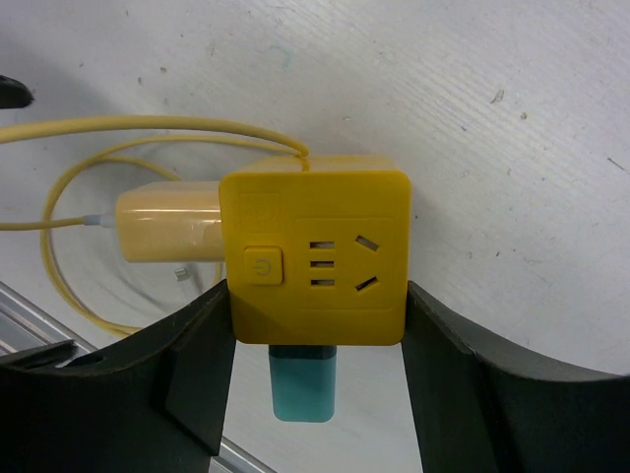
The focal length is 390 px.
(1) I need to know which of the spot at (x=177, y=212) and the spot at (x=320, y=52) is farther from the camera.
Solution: The spot at (x=320, y=52).
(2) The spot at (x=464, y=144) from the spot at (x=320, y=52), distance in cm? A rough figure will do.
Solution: Approx. 8 cm.
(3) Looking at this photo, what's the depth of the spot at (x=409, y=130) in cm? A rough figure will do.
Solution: Approx. 19 cm.
